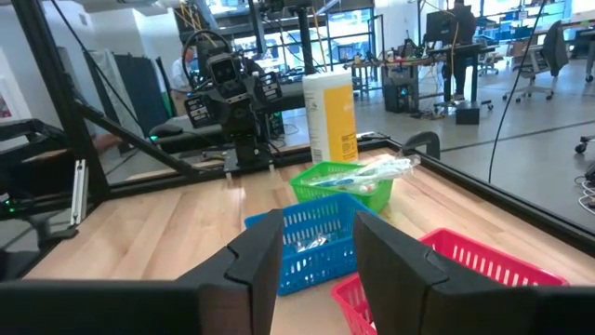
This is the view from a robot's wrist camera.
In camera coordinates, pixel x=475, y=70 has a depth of 4.044 m.
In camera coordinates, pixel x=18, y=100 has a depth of 3.609 m.
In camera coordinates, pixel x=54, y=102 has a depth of 0.631 m.
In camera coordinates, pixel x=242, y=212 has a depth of 0.553 m.
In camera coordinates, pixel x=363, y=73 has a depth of 4.858 m.
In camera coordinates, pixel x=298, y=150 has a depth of 0.823 m.
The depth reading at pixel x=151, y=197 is 0.696 m.
